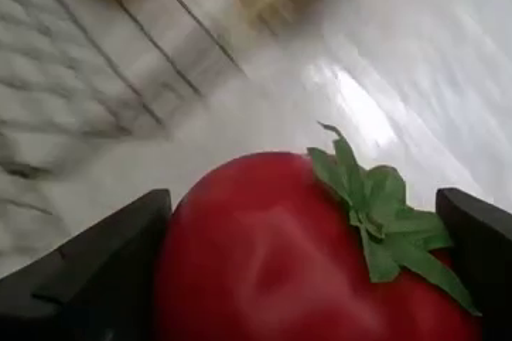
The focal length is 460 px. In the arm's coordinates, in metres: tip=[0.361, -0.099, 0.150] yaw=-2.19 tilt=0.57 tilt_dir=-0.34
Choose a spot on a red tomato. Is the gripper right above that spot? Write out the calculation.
Red tomato: pixel (313, 279)
Where the gripper would land: (308, 212)
Gap right in the image ~ 0.003 m
Gap up in the image ~ -0.011 m
Image right, in the arm's axes = (cos(yaw), sin(yaw)) = (cos(-2.19), sin(-2.19)) = (-0.580, -0.814)
Image up, in the arm's axes = (-sin(yaw), cos(yaw)) = (0.814, -0.580)
Move = gap right * image right + gap up * image up = 0.003 * (-0.580, -0.814) + (-0.011) * (0.814, -0.580) = (-0.011, 0.004) m
New position = tip + move = (0.361, -0.099) + (-0.011, 0.004) = (0.350, -0.095) m
Length of the move = sqrt((-0.011)**2 + 0.004**2) = 0.012 m
Lined up (within 0.02 m)? 0.012 < 0.02, so yes
